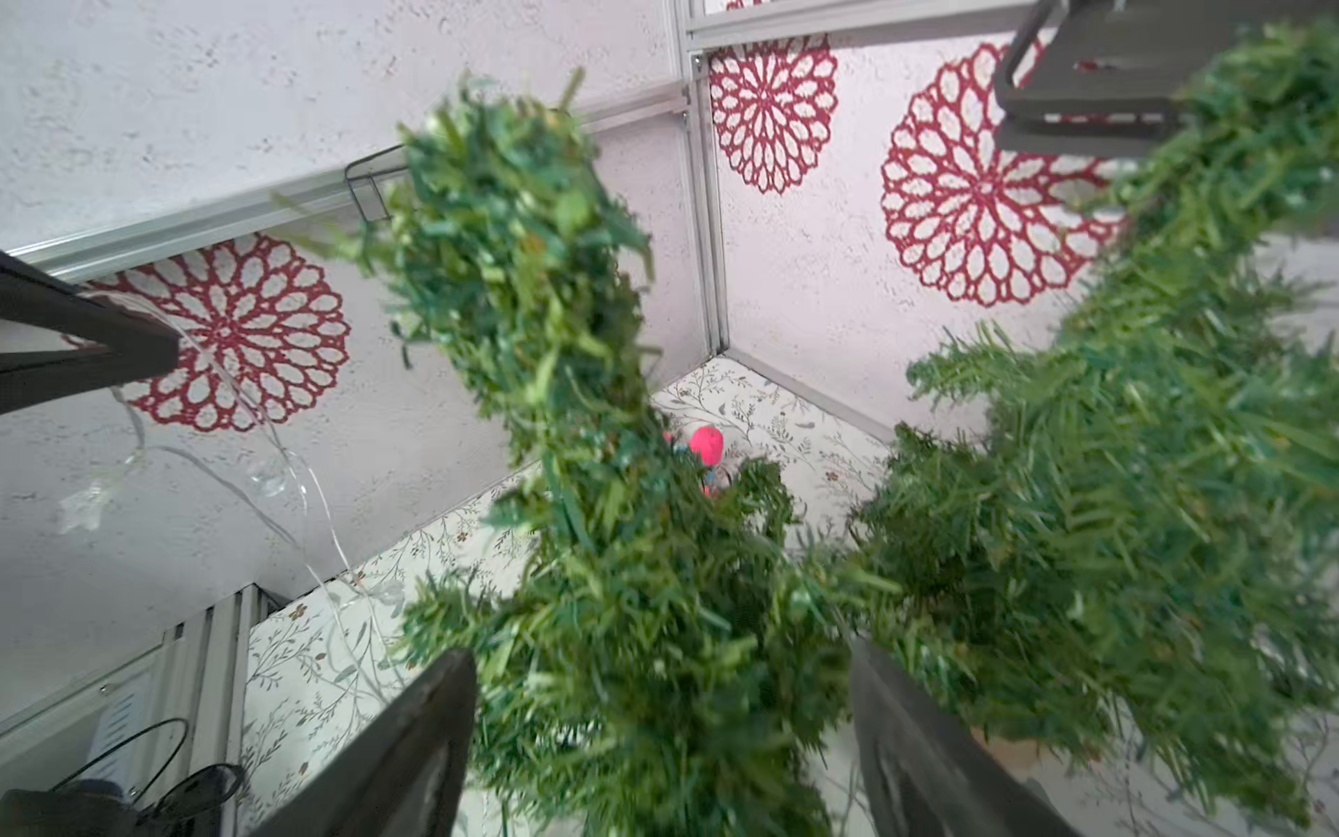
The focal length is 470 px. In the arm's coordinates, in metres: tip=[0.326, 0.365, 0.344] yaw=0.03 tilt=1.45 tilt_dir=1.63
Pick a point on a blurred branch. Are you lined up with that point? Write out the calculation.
Blurred branch: at (651, 579)
Spot straight below the gripper: (690, 755)
Offset right in the picture: about -0.005 m
Offset up in the picture: about 0.024 m
Picture right, in the arm's axes = (cos(yaw), sin(yaw)) = (cos(0.03), sin(0.03)) = (1.000, 0.030)
Picture up, in the arm's axes = (-sin(yaw), cos(yaw)) = (-0.030, 1.000)
Move = offset right * picture right + offset up * picture up = -0.005 * (1.000, 0.030) + 0.024 * (-0.030, 1.000) = (-0.006, 0.024) m
Target = tip + move = (0.326, 0.365) + (-0.006, 0.024) = (0.320, 0.389) m
Distance to move = sqrt((-0.006)^2 + 0.024^2) = 0.025 m
Lined up (within 0.02 m)? 0.025 >= 0.02, so no
